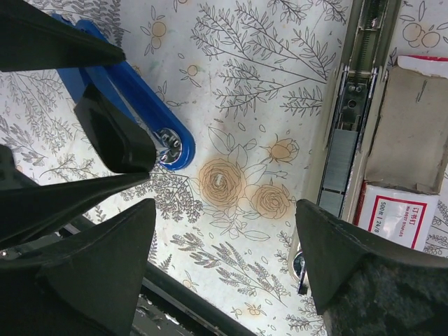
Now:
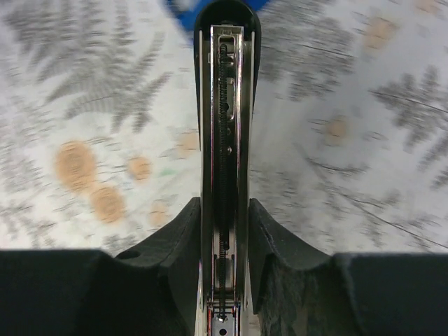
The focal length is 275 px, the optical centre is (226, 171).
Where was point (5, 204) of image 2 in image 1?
[56, 163]
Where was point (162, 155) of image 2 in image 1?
[144, 53]
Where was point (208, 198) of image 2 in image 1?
moved
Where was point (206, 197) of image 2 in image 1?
moved
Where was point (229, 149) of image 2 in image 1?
moved
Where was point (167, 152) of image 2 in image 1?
[146, 49]
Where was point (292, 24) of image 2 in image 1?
out of view
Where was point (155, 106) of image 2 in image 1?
[124, 17]
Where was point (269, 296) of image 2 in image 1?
on the gripper
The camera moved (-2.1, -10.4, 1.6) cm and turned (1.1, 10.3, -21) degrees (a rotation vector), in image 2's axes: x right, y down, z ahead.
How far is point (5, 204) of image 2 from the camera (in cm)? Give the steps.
Same point in image 1: (56, 163)
Lens distortion: small
Without the rotation = (56, 163) rotated by (-1.1, -10.3, 21) degrees = (-4, 89)
Disparity in y = 89 − 204 = -115 px
Pixels from centre = 89 − 171 = -82 px
Depth = (focal length × move down − pixels from centre × move ahead) ÷ disparity = (275 × (-10.4) − (-82) × 1.6) ÷ (-115) = (-2860 − (-131.2)) ÷ (-115) = -2728.8 ÷ (-115) = 23.7 cm
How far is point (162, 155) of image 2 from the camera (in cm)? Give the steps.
Same point in image 1: (144, 53)
Lens distortion: small
Without the rotation = (144, 53) rotated by (-1.1, -10.3, 21) degrees = (140, 21)
Disparity in y = 21 − 155 = -134 px
Pixels from centre = 21 − 171 = -150 px
Depth = (focal length × move down − pixels from centre × move ahead) ÷ disparity = (275 × (-10.4) − (-150) × 1.6) ÷ (-134) = (-2860 − (-240)) ÷ (-134) = -2620 ÷ (-134) = 19.6 cm
